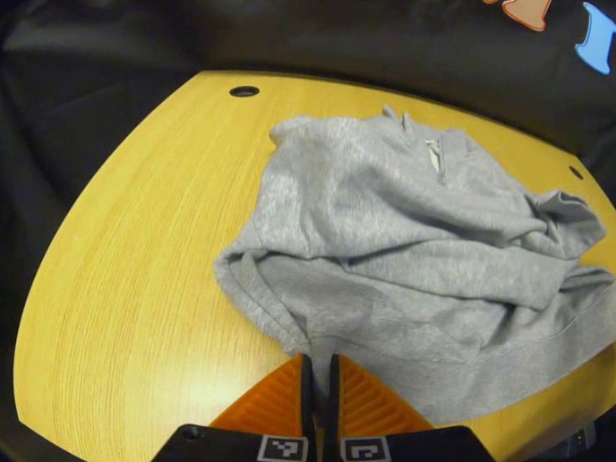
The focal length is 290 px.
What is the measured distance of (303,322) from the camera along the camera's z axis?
0.613ft

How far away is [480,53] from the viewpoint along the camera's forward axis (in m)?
0.339

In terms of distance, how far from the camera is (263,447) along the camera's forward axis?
59mm

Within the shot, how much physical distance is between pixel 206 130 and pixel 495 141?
21.82 inches

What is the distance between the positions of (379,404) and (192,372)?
0.150m

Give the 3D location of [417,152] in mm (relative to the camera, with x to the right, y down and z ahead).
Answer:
(157, -130, 378)

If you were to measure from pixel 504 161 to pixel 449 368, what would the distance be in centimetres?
47.4

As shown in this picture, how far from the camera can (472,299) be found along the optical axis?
0.713ft

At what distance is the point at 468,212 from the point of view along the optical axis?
0.746 ft

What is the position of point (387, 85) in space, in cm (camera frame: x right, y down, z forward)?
(15.2, -33.1, 48.6)

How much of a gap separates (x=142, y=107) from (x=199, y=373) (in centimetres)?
54.2

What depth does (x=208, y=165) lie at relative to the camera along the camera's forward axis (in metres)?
0.322

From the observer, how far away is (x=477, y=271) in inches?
8.66

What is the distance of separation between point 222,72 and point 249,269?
0.520m

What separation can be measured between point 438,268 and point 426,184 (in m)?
0.085

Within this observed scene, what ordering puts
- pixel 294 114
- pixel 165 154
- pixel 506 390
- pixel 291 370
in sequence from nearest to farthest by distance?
pixel 291 370 → pixel 506 390 → pixel 165 154 → pixel 294 114

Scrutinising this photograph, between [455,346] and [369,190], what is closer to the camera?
[455,346]

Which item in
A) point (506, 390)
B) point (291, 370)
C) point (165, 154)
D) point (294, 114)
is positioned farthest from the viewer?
point (294, 114)

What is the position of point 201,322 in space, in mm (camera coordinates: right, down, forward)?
(-85, 81, 204)

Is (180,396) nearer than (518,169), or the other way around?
(180,396)

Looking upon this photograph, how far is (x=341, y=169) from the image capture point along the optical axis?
0.741ft

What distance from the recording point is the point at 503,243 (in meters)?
0.239

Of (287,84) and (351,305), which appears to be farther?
(287,84)
